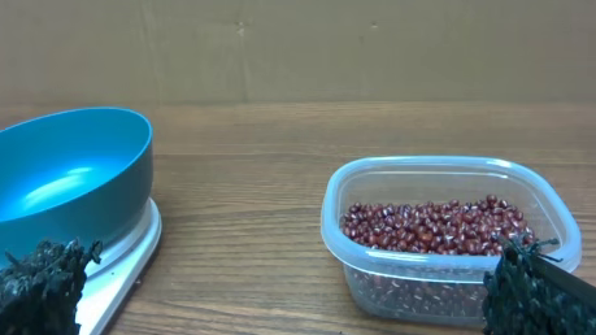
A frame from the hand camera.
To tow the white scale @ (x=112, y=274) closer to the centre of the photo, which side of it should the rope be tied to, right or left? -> right
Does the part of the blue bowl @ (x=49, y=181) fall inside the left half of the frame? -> yes
